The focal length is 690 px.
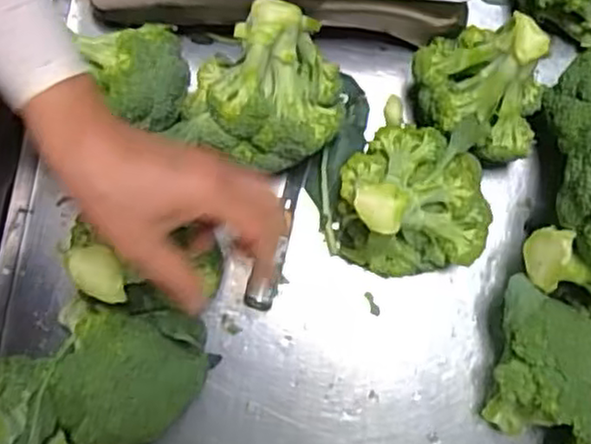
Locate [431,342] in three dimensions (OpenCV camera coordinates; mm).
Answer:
(119, 102, 609)

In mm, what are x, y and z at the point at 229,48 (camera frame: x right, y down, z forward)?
(-62, -166, 640)

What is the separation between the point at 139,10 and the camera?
1.945ft

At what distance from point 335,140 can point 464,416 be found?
26.0cm

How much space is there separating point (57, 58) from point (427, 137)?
298mm

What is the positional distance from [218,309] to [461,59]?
0.298m

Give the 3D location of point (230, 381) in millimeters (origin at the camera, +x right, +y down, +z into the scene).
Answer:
(-54, 132, 607)

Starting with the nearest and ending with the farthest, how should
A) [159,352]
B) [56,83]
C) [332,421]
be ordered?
[56,83] → [159,352] → [332,421]

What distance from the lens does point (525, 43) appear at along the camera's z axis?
0.512 meters

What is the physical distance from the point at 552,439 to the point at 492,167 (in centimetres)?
23.4

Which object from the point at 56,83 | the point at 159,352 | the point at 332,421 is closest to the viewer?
the point at 56,83

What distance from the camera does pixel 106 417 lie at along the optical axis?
19.90 inches

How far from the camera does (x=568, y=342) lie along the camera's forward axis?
0.523 metres

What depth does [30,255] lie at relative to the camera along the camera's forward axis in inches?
24.29

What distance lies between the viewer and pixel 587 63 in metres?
0.548

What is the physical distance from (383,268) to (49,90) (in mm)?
303

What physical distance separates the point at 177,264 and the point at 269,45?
0.185 m

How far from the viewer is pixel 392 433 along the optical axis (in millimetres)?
603

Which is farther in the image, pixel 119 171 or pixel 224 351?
pixel 224 351

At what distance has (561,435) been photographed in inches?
22.33

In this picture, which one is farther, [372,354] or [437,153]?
[372,354]

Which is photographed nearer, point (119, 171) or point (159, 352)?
point (119, 171)

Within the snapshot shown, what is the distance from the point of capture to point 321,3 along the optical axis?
0.564m
